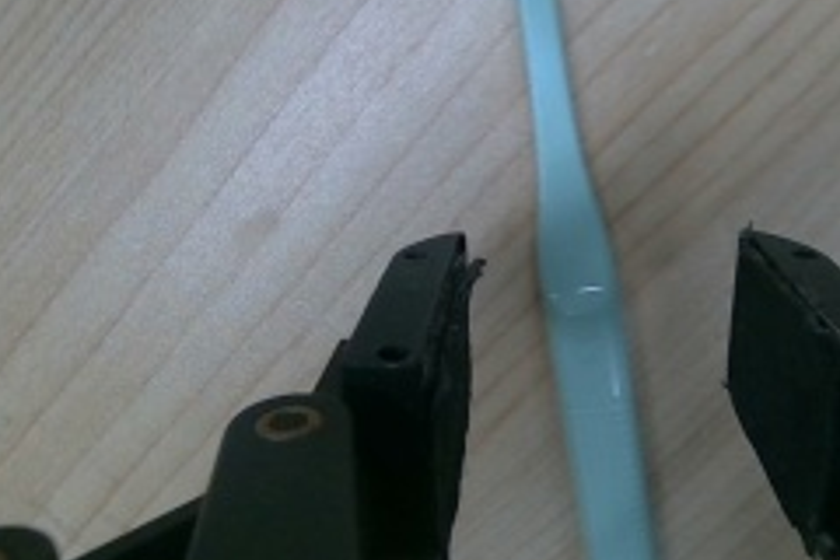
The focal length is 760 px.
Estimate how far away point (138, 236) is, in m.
0.134
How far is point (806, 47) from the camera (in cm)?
12.1
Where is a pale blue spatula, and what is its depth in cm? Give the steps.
Location: (575, 253)
Edges: (539, 256), (612, 246)
Size in the image = sqrt((612 - 539)^2 + (256 - 246)^2) = 74 px
Actual size: about 1.2 cm
Distance = focal length * actual size / size in the image = 760 * 1.2 / 74 = 12.3 cm
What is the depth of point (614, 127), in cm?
12.5
